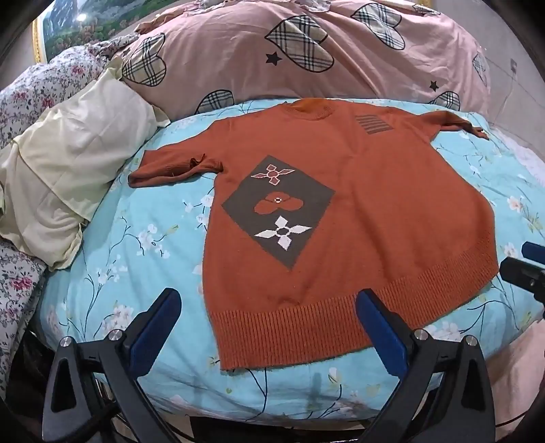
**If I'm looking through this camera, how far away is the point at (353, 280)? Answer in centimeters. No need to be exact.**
20 cm

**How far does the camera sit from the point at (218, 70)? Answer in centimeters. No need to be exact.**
50 cm

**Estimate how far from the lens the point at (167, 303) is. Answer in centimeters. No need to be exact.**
9 cm

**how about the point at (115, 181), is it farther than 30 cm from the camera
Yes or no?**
yes

